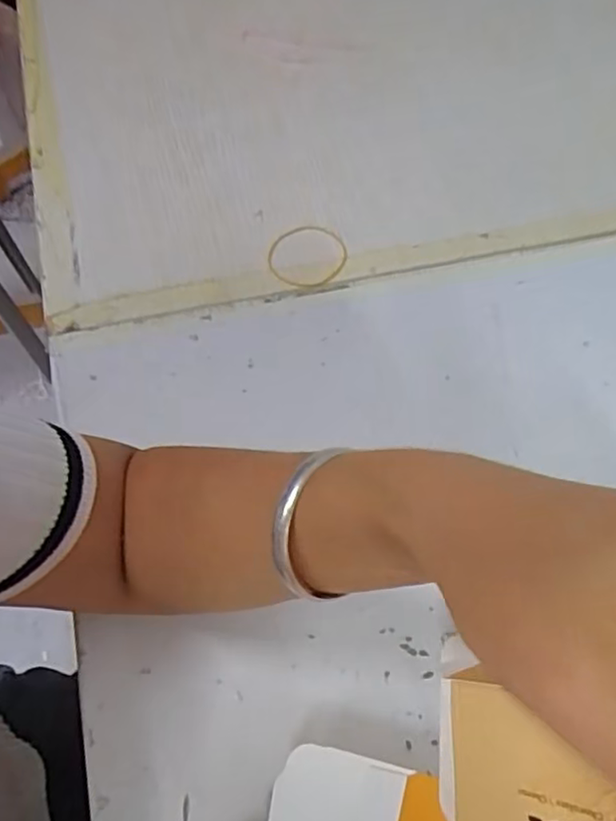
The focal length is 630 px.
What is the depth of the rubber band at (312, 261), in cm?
47.8
